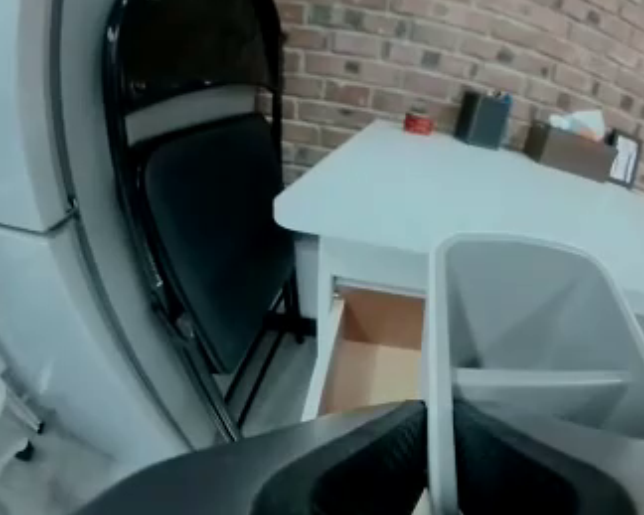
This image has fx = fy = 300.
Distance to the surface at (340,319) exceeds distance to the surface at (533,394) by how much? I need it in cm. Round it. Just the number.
25
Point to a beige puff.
No beige puff visible
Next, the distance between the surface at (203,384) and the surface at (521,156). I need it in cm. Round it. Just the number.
81
